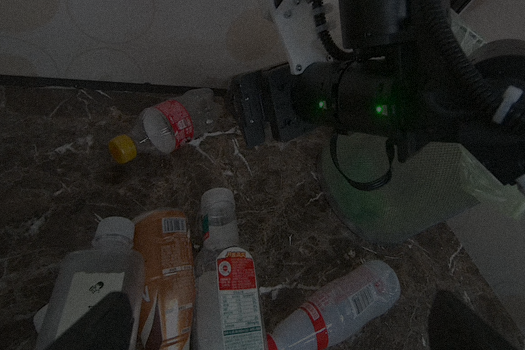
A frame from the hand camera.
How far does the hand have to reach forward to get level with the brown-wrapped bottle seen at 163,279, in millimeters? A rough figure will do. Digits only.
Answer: 130
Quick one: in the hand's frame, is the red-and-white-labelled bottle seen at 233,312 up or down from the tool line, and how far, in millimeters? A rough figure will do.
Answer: down 175
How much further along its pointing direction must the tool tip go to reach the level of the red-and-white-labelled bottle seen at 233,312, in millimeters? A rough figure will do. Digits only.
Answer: 123
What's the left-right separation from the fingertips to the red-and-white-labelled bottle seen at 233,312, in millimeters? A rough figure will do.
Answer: left 39
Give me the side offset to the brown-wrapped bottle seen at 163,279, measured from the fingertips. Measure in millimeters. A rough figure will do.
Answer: left 101
